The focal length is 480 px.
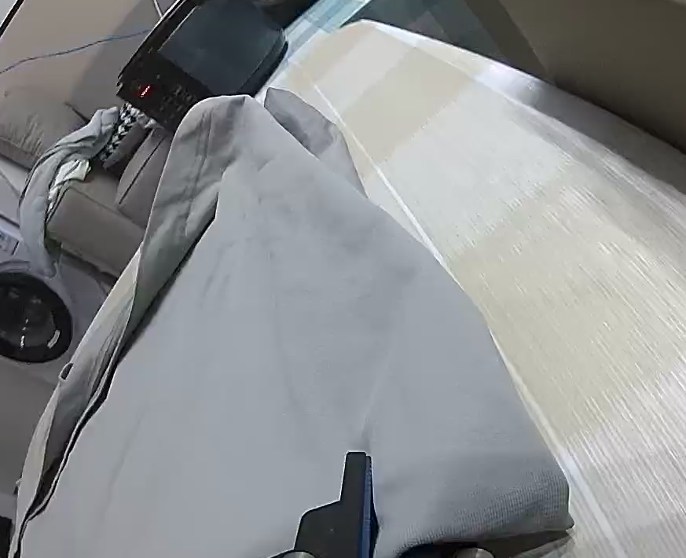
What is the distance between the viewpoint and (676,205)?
0.346 feet

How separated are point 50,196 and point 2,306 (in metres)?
0.643

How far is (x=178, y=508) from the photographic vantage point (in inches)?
7.28

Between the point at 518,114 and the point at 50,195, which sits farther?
the point at 50,195

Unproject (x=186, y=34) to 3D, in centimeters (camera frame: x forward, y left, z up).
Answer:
(67.1, 25.2, 39.7)

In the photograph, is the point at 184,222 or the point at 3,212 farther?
the point at 3,212

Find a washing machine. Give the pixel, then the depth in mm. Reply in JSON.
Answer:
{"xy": [13, 312], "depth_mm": 1617}

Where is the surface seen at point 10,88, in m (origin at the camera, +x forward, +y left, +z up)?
(1.582, 1.424, 0.872)

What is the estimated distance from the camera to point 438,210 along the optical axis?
0.171m

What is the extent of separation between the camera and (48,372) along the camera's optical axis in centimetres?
176.8

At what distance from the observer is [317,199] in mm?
200

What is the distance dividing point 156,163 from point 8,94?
1.008 metres

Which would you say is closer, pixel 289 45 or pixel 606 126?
pixel 606 126

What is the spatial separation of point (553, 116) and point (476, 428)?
115mm

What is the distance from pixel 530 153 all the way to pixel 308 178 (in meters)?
0.099

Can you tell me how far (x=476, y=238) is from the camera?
0.151m

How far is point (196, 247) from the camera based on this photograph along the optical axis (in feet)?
0.995

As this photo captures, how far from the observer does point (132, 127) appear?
135.6 cm
